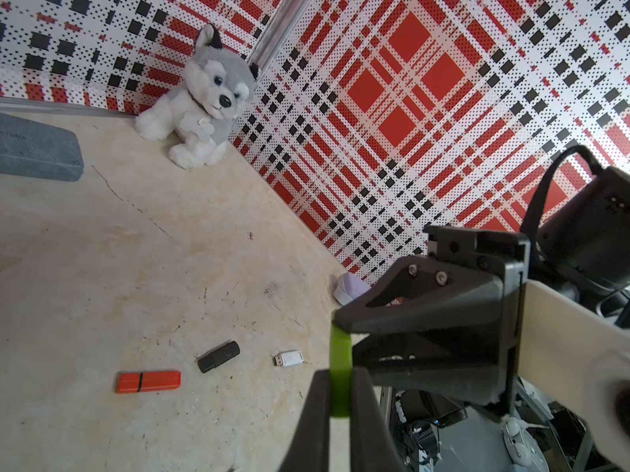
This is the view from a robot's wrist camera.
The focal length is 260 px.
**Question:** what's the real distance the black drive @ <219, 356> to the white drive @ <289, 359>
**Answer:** roughly 115 mm

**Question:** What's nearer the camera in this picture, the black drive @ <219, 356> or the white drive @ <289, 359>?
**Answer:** The black drive, I think.

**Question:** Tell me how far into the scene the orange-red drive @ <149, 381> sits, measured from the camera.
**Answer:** 299 mm.

